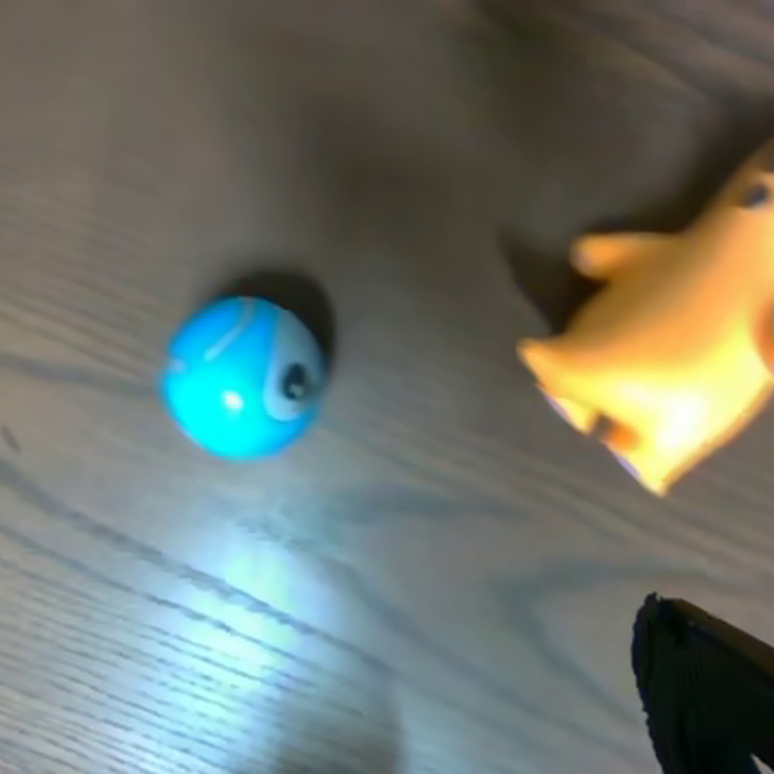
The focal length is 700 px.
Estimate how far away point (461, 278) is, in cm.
28.6
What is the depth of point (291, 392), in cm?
24.1
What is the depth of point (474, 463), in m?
0.289
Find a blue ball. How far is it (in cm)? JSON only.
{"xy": [244, 373], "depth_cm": 23.5}
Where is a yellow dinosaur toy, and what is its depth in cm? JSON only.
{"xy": [704, 332], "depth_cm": 22.3}
